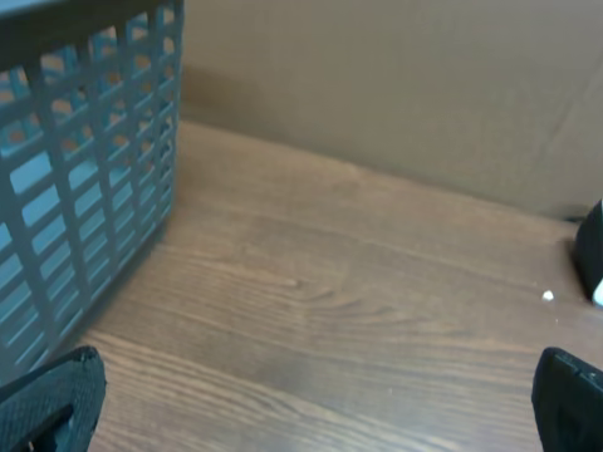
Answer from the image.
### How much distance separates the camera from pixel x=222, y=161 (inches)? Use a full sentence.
The camera sees pixel x=222, y=161 at a depth of 22.9 inches.

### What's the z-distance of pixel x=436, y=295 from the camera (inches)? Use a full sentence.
Pixel x=436, y=295 is at a depth of 17.3 inches.

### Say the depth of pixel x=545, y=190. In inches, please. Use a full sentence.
Pixel x=545, y=190 is at a depth of 22.3 inches.

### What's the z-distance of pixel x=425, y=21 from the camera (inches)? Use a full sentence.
The distance between the lens and pixel x=425, y=21 is 19.2 inches.

